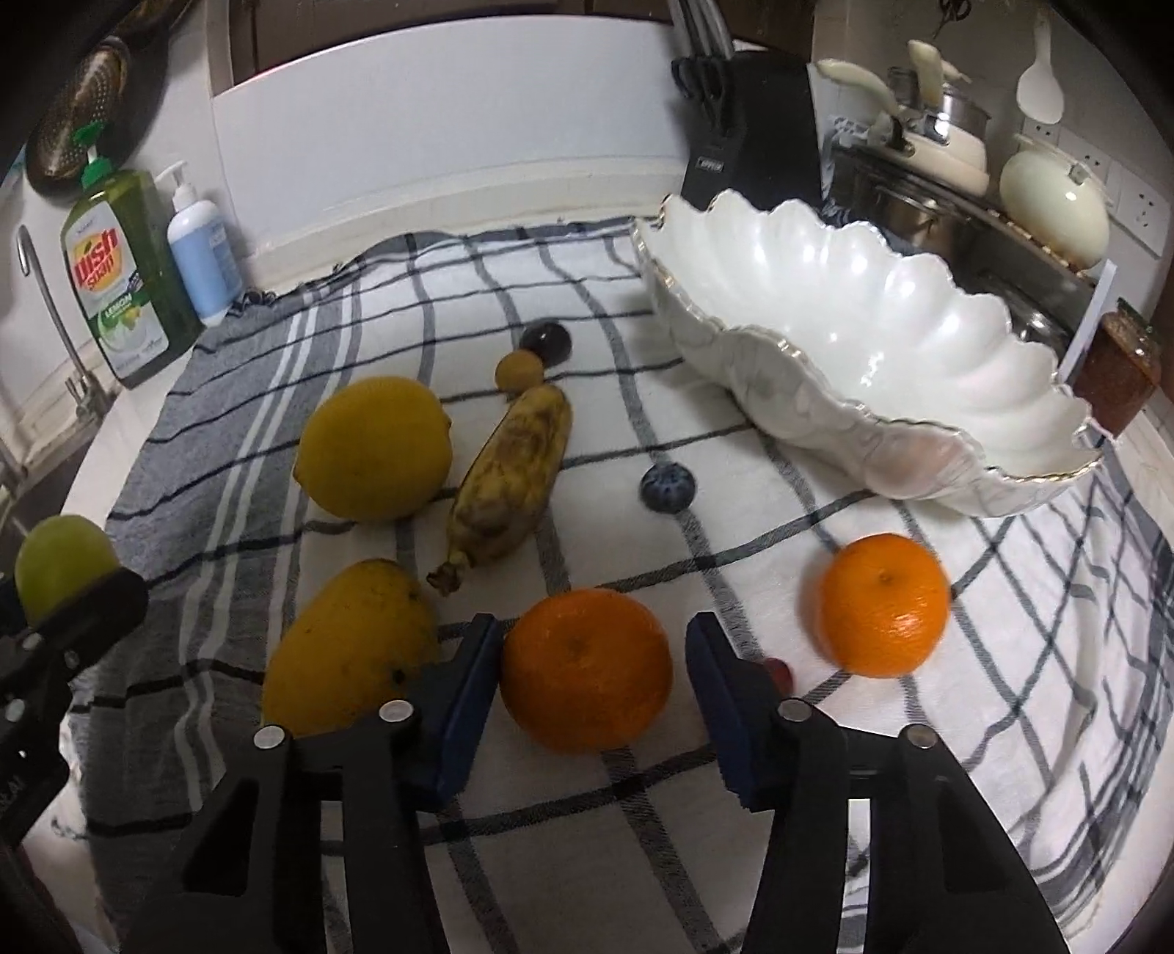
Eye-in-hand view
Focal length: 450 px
[request] Relative to the dark round fruit at [547, 343], does the orange at [588, 679] belong to the foreground or the background of the shot?
[reply] The foreground
[request] Would it be wrong to say the part of the white scalloped bowl at [866, 346] is in the left half of the picture?
[reply] Yes
[request] If the camera moved only as far as the small yellow-brown fruit at [519, 370] is away, would it still fall short of the mango at [349, 650]?
[reply] No
[request] In standard image pixel coordinates, would the check x(the mango at [349, 650]) > x(the blueberry at [667, 487]) pass?
[reply] No
[request] Listing the lemon at [374, 448] and the blueberry at [667, 487] by position from left to right, someone accidentally reversed the order. Which ended up last, the lemon at [374, 448] or the blueberry at [667, 487]?
[reply] The lemon
[request] If the white scalloped bowl at [866, 346] must end up exactly halfway across the photo, which way does it travel, right or left?
[reply] Left
